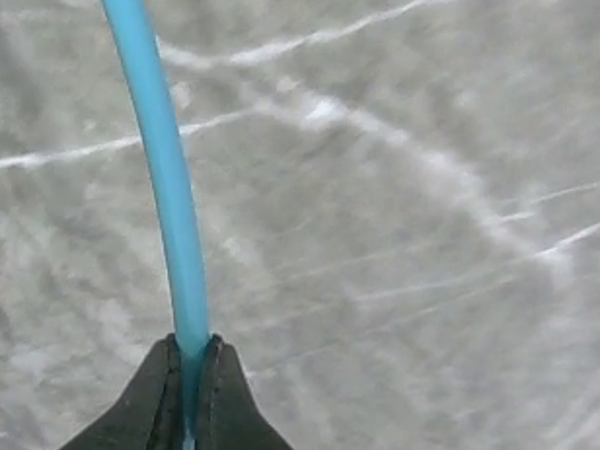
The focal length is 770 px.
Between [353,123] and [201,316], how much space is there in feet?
0.574

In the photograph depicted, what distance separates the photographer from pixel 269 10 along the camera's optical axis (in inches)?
11.02

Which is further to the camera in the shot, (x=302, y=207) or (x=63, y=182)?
(x=302, y=207)

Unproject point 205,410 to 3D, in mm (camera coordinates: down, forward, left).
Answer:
(26, 105, 13)

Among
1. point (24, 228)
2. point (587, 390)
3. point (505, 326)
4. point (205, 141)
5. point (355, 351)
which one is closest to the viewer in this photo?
point (24, 228)

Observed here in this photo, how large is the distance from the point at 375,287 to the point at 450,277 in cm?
3.7

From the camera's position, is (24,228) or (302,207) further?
(302,207)

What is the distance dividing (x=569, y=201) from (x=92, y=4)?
8.86 inches

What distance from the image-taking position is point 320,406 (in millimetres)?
315

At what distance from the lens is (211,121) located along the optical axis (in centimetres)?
27.6

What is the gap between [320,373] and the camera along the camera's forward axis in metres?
0.313

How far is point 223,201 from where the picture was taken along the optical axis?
282 millimetres

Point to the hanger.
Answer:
[147,94]

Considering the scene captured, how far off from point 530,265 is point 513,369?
4.8cm

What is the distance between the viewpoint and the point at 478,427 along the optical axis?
1.163 ft

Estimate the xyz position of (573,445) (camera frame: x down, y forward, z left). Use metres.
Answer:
(0.108, 0.384, -0.133)

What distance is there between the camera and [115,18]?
11.9cm

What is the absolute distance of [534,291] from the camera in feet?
1.170
